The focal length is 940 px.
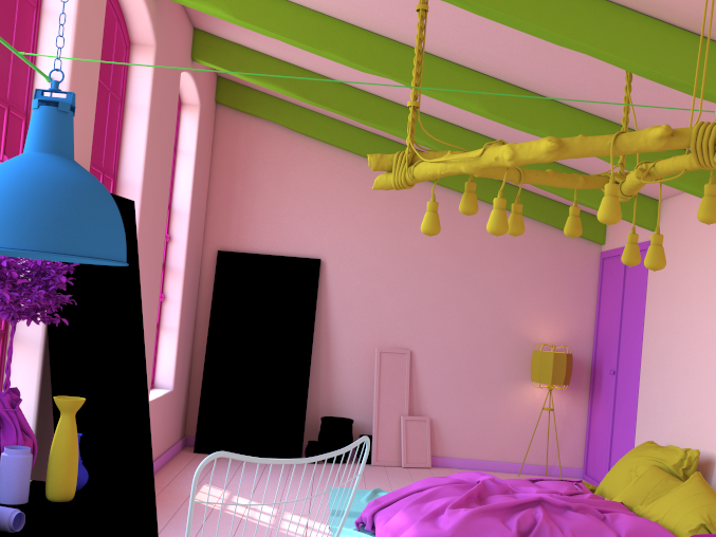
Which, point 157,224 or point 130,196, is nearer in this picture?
point 130,196

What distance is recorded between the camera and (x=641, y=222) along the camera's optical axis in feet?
28.7

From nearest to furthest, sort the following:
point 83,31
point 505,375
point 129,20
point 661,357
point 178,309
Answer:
point 83,31
point 129,20
point 661,357
point 178,309
point 505,375

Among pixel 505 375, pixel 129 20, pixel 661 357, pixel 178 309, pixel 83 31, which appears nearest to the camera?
pixel 83 31

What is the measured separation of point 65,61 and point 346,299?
5.77 meters

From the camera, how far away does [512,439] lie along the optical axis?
10496mm

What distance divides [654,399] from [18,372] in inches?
223

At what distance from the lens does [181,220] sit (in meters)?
9.48

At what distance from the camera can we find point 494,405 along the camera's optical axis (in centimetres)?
1050

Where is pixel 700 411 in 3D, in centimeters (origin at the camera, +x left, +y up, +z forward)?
(-271, -114, 736)

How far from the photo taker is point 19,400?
3.65 meters

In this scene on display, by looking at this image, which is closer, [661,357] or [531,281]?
[661,357]

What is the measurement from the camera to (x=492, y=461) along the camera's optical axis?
1048cm

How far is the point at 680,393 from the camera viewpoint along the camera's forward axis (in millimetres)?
7812

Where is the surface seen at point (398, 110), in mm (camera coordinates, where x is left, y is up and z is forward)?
(-376, 1470, 8752)

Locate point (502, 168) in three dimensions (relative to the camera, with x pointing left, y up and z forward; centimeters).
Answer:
(-76, 52, 491)

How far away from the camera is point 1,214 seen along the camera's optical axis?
103 inches

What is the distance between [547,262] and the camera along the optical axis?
417 inches

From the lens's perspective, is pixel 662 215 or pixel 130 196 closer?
pixel 130 196

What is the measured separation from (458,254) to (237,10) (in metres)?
4.53

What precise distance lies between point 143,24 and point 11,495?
4486 mm

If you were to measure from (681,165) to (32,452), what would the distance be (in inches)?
117

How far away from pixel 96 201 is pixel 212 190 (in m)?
7.86
